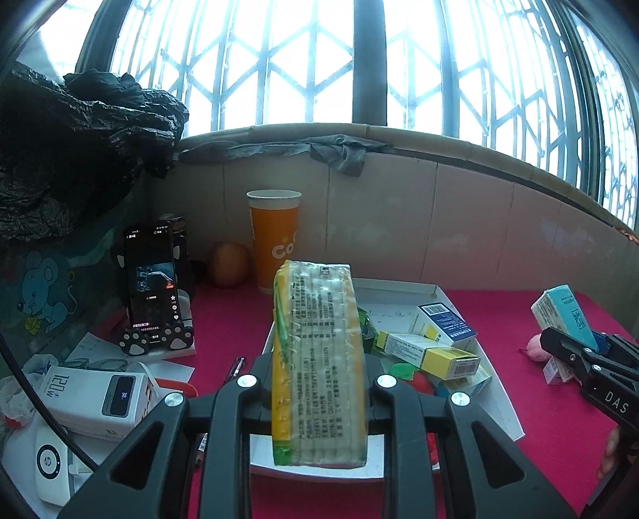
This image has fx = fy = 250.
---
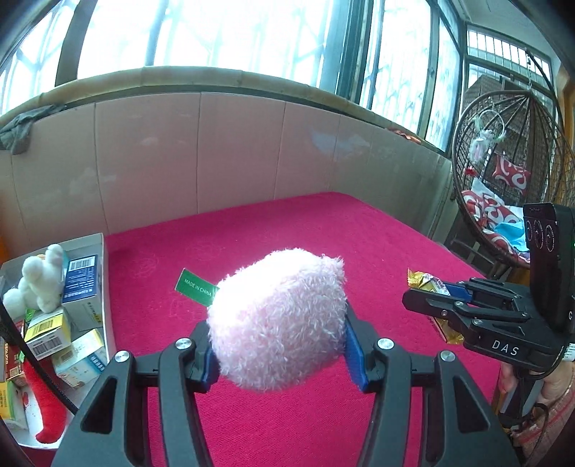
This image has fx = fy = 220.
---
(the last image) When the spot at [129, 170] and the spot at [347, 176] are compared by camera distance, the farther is the spot at [347, 176].
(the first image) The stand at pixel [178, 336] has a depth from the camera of 25.4 centimetres.
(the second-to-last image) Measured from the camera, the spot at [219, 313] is 35.5 centimetres away.
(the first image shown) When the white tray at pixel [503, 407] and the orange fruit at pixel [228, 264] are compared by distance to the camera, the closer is the white tray.
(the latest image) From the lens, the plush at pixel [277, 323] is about 7.5 centimetres away.
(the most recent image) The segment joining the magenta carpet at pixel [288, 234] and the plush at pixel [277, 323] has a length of 34.8 centimetres.
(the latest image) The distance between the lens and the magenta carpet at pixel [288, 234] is 42.0 centimetres.
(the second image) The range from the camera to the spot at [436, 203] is 167.2 centimetres.
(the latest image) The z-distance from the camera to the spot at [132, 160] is 30.1 centimetres.
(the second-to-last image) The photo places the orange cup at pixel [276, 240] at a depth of 37.0 centimetres.
